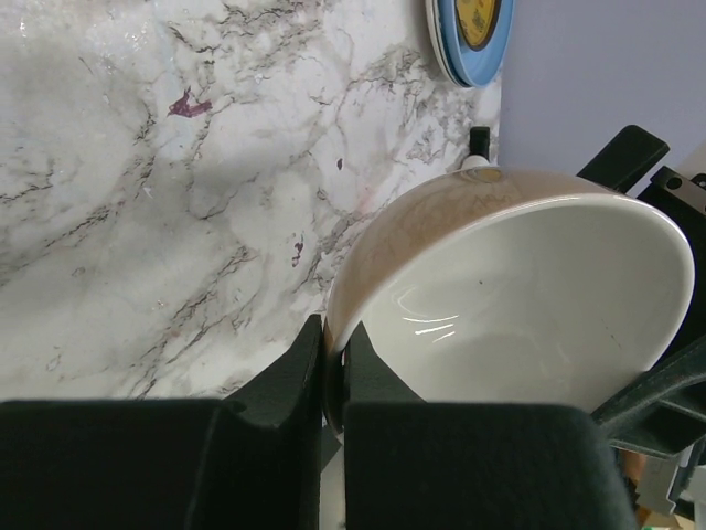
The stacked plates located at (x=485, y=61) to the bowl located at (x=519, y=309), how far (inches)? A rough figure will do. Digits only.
16
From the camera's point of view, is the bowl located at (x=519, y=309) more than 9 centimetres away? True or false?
True.
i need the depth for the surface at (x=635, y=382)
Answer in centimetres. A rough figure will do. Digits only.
15
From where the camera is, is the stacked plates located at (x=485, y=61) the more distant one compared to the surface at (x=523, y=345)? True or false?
True.
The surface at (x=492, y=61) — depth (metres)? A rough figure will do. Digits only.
0.50
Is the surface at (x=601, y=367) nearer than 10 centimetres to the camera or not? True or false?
False.
